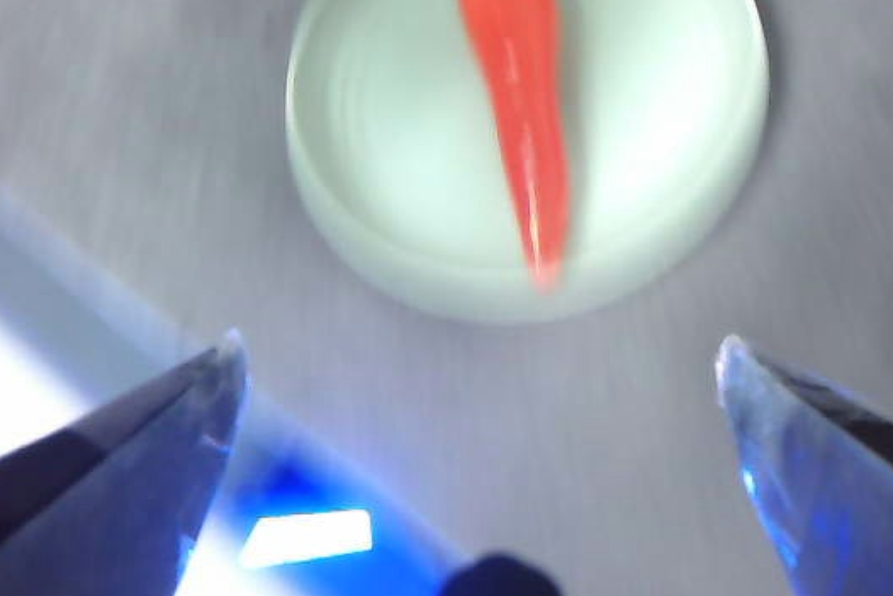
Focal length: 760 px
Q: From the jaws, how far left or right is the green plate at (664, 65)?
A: Right: 75 millimetres
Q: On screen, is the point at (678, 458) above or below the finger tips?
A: Below
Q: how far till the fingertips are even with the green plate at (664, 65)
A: 207 millimetres
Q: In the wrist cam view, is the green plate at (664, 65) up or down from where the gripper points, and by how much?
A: Up: 13 millimetres
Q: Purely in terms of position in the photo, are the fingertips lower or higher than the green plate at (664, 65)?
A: Lower
